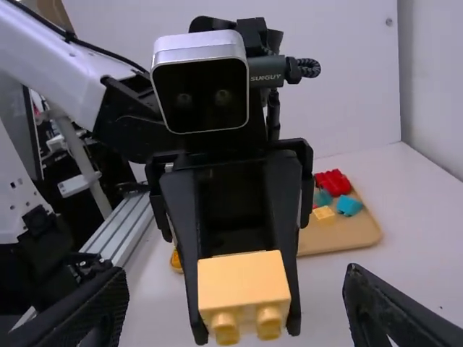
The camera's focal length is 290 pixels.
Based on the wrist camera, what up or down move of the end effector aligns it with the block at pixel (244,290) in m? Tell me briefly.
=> Approximately 0.004 m down.
